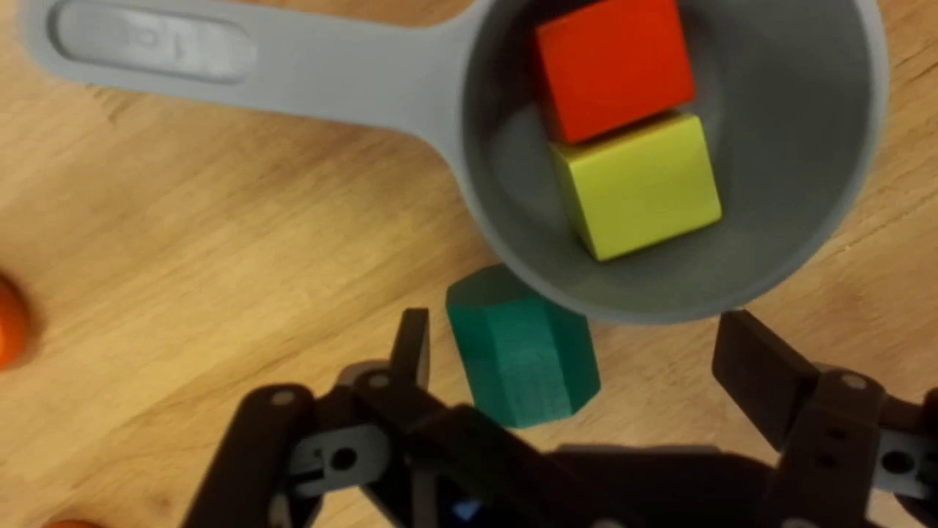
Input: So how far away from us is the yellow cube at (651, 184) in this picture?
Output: 13.5 cm
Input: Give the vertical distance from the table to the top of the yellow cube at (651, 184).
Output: 3.3 cm
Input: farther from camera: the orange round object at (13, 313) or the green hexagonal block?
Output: the orange round object
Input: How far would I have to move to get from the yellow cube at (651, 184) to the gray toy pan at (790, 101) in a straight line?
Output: 3.6 cm
